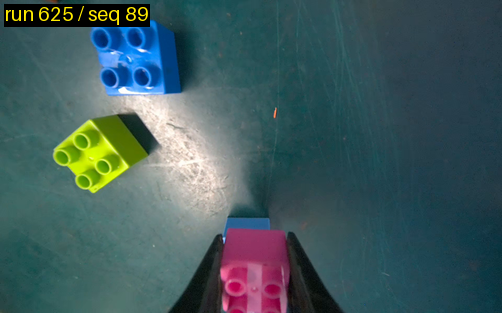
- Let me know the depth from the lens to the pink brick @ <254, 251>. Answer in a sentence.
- The camera sees the pink brick @ <254, 251> at a depth of 8 centimeters.
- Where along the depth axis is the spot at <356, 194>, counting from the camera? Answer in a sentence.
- The spot at <356, 194> appears at a camera distance of 12 centimeters.
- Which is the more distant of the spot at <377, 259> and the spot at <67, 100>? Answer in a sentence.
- Out of the spot at <377, 259> and the spot at <67, 100>, the one further from the camera is the spot at <377, 259>.
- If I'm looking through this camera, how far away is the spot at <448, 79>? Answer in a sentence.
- The distance between the lens and the spot at <448, 79> is 10 centimeters.
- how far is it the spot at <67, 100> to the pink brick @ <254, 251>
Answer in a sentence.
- In the real scene, the spot at <67, 100> and the pink brick @ <254, 251> are separated by 14 centimeters, point to point.
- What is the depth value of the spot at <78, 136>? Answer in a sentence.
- The distance between the lens and the spot at <78, 136> is 10 centimeters.
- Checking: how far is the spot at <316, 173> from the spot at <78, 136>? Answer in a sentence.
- A string stretched from the spot at <316, 173> to the spot at <78, 136> would measure 14 centimeters.
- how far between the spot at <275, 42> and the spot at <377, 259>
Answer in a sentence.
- In the real scene, the spot at <275, 42> and the spot at <377, 259> are separated by 17 centimeters, point to point.
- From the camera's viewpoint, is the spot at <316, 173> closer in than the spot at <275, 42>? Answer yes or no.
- no
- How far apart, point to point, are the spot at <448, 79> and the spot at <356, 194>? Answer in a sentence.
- The distance from the spot at <448, 79> to the spot at <356, 194> is 8 centimeters.
